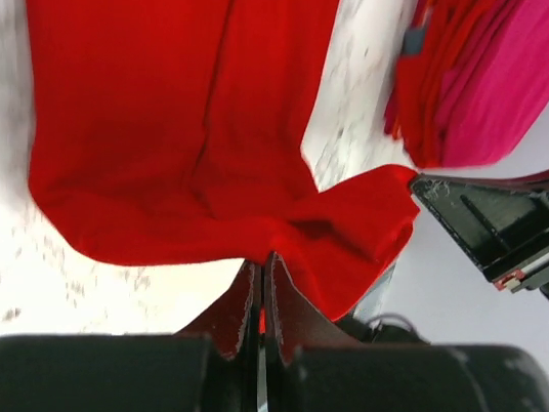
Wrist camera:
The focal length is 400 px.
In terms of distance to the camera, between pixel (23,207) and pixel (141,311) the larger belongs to pixel (141,311).
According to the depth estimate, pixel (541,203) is 27.0 cm from the camera.
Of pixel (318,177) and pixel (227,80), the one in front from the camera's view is pixel (227,80).
